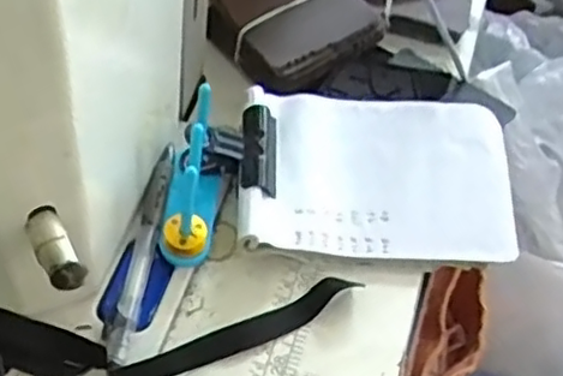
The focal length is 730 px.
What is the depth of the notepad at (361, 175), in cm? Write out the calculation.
Opposite edges: (239, 170), (512, 193)
Actual size ≈ 14.9 cm
Apparent size = √((512 − 239)² + (193 − 170)²) = 274 px
Distance from the camera = focal length × actual size / apparent size = 730 × 14.9 / 274 = 39.7 cm
